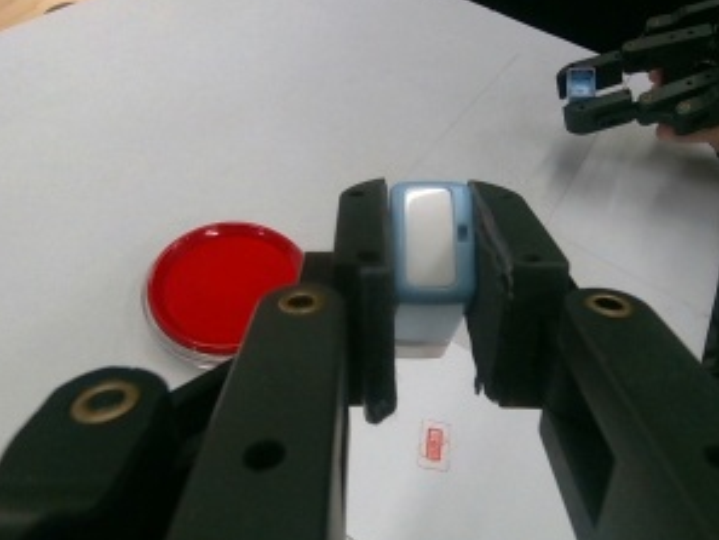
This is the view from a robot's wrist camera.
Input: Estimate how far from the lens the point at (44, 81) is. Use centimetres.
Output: 34.6cm
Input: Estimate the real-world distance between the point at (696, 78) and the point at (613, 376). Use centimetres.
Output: 30.9cm
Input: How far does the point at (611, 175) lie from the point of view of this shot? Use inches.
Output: 14.2in
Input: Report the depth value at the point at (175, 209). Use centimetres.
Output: 29.6cm
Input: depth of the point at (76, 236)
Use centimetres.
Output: 27.8cm
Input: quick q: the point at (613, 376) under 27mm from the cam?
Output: no
